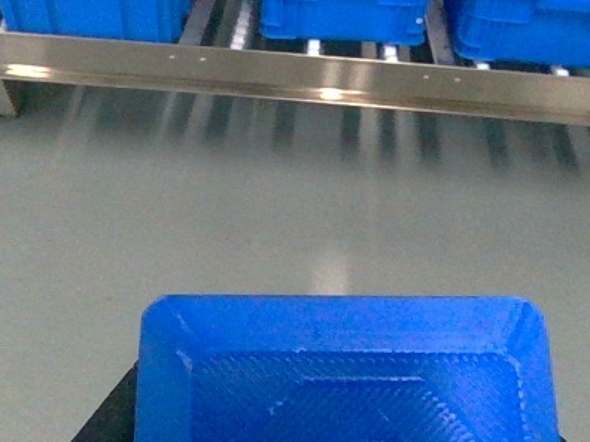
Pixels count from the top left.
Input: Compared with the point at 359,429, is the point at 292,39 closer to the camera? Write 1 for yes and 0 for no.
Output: 0
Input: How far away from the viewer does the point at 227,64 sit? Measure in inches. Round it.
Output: 44
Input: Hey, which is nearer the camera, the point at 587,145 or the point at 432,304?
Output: point at 432,304
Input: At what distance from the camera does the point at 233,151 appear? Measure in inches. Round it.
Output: 57
